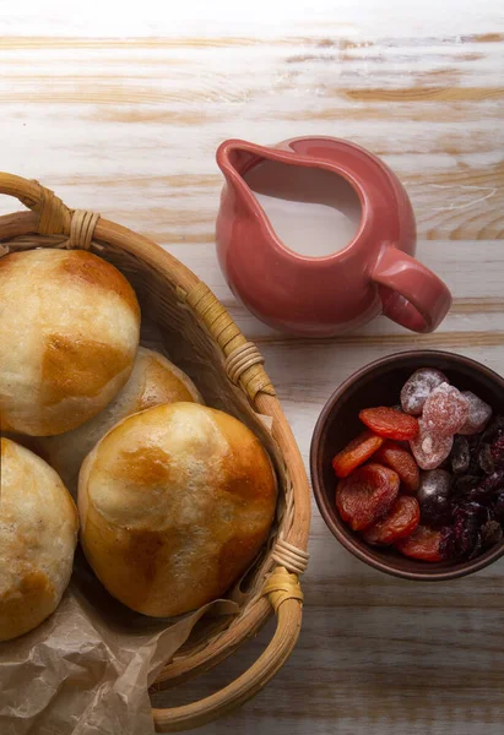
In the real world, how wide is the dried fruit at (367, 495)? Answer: 3.4 cm
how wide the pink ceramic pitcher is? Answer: 9.7 cm
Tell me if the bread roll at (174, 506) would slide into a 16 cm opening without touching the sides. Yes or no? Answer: yes
